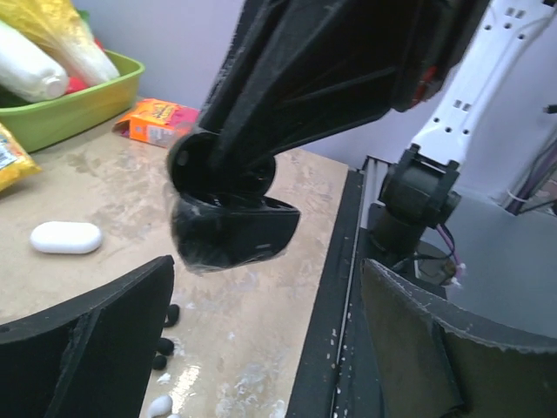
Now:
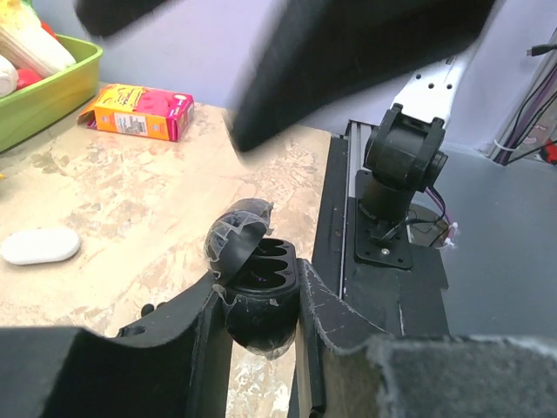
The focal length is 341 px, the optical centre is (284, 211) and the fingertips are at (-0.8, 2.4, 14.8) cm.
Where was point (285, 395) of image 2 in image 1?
[281, 409]
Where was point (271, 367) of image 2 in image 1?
[271, 380]
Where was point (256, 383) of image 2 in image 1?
[254, 394]
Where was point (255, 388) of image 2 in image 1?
[253, 399]
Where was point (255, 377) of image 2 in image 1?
[254, 388]
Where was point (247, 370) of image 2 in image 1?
[247, 380]
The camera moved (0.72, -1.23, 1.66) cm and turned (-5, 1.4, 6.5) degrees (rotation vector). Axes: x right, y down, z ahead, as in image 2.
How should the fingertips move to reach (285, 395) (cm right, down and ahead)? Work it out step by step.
Same point in image 1: (281, 409)
Lens distortion: small
Corrected for the turn = (281, 409) rotated by (5, -1.4, -6.5) degrees = (293, 371)
Shift in y = 371 - 395 = -24 px
Pixels from centre = 371 - 211 = 160 px
Depth = (focal length * move down - pixels from centre * move ahead) / shift = (341 * (-1.23) - 160 * 1.66) / (-24) = (-419.43 - 265.6) / (-24) = -685.03 / (-24) = 28.5 cm
Right of the camera: about 0.1 cm
Down from the camera: about 15.6 cm
From the fingertips = (right, down, depth) - fingertips = (0.1, 15.6, 28.5) - (-0.8, 2.4, 14.8) = (0.9, 13.2, 13.7) cm
Would closing now pinch that exact spot? no
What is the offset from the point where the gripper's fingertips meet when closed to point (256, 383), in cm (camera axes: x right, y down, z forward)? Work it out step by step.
Same point in image 1: (254, 394)
Lens distortion: small
Corrected for the turn = (254, 394) rotated by (5, -1.4, -6.5) degrees = (265, 360)
Shift in y = 360 - 383 = -23 px
Pixels from centre = 360 - 211 = 149 px
Depth = (focal length * move down - pixels from centre * move ahead) / shift = (341 * (-1.23) - 149 * 1.66) / (-23) = (-419.43 - 247.34) / (-23) = -666.77 / (-23) = 29.0 cm
Right of the camera: about -2.4 cm
Down from the camera: about 14.8 cm
From the fingertips = (right, down, depth) - fingertips = (-2.4, 14.8, 29.0) - (-0.8, 2.4, 14.8) = (-1.6, 12.4, 14.2) cm
Would closing now pinch that exact spot? no
